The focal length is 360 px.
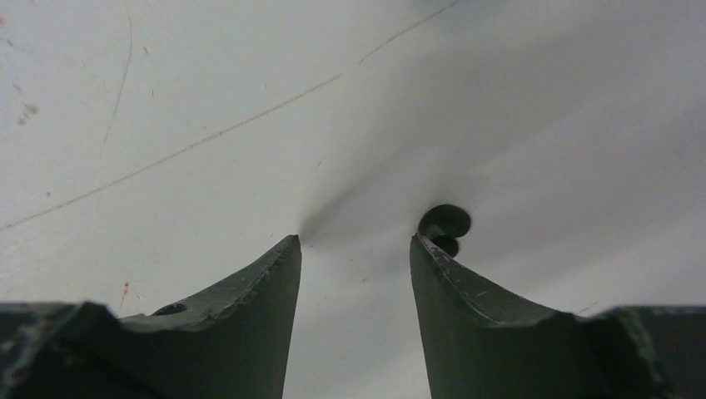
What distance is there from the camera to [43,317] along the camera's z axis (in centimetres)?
3.3

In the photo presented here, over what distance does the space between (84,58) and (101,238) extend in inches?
2.49

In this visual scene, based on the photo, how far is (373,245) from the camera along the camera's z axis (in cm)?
16.6

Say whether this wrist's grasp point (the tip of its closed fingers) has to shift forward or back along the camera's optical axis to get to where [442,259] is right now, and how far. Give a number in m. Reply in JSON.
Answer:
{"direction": "back", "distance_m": 0.038}

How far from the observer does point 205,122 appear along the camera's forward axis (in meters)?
0.127

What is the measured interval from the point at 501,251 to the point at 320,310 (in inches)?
3.92

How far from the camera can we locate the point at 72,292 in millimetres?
137

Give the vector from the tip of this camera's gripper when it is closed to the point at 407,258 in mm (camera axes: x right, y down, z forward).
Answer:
(26, 11, 25)

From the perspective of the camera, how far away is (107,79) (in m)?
0.114

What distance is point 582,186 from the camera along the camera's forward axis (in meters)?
0.188

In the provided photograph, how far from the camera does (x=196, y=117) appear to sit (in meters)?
0.125

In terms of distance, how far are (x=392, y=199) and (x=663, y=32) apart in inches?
5.87

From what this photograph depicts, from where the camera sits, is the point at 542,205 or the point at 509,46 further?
the point at 542,205

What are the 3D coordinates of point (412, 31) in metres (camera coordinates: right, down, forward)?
(0.021, -0.064, 0.134)

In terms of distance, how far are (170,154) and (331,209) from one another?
0.214ft

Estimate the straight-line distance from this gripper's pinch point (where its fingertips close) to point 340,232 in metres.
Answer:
0.012

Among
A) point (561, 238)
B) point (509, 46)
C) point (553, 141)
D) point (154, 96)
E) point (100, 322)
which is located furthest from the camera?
point (561, 238)

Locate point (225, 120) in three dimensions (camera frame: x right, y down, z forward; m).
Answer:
(-0.047, -0.029, 0.128)

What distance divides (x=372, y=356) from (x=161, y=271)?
11.5 centimetres

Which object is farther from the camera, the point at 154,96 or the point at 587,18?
the point at 587,18

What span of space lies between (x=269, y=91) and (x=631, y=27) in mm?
163

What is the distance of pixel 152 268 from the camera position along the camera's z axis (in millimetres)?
142

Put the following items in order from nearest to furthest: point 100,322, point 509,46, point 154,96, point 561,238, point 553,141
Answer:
point 100,322, point 154,96, point 509,46, point 553,141, point 561,238

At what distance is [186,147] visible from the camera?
12.8 centimetres

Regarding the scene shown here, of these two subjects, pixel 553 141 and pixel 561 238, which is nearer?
pixel 553 141

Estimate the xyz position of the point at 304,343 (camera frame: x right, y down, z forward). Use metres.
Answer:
(-0.026, 0.071, 0.177)

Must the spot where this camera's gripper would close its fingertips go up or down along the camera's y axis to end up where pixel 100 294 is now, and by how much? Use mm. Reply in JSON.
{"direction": "down", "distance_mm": 20}
